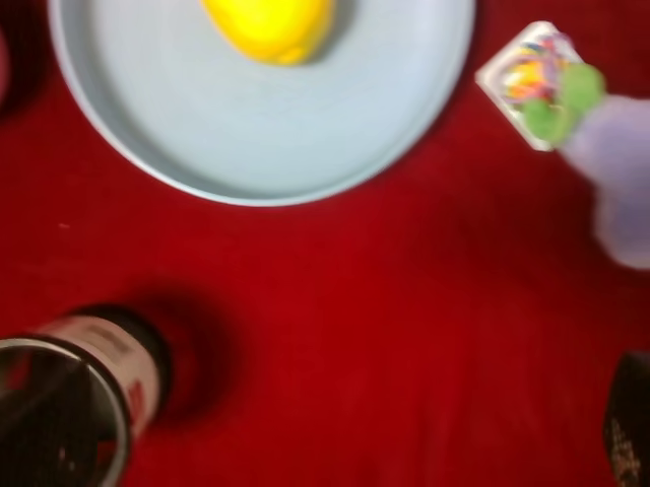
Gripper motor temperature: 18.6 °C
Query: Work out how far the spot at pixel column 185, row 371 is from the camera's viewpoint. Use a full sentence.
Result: The distance between the lens and the spot at pixel column 185, row 371 is 14.9 inches.
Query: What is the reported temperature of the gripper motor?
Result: 18.6 °C
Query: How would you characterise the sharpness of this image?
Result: Somewhat blurry overall
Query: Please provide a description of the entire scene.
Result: A red surface is viewed from above, with a pale blue round plate holding a yellow object at the top. A light purple object with a green end lies at the right, beside a small white card with a colourful print. A cylindrical object with a dark base and a pale label is at the lower left, and dark shapes appear at the lower left and lower right edges.
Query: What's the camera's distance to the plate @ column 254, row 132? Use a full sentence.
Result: The plate @ column 254, row 132 appears at a camera distance of 14.1 inches.
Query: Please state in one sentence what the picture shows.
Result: The picture shows a red surface bearing a round plate with a yellow object on it, a purple and green object, a small printed card and a labelled cylindrical item.
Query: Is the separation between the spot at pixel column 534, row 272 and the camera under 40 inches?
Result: Yep.
